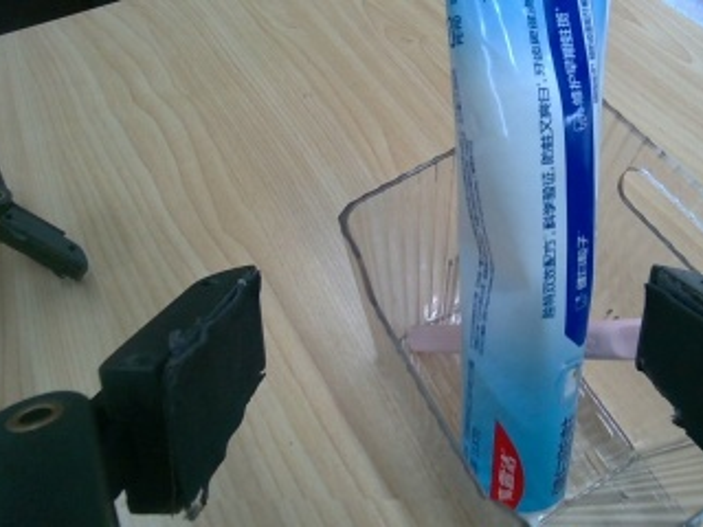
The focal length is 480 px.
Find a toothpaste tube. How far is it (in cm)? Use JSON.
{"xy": [528, 42], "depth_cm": 11.4}
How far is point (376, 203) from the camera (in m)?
0.141
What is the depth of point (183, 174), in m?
0.284
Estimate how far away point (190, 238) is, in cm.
26.1
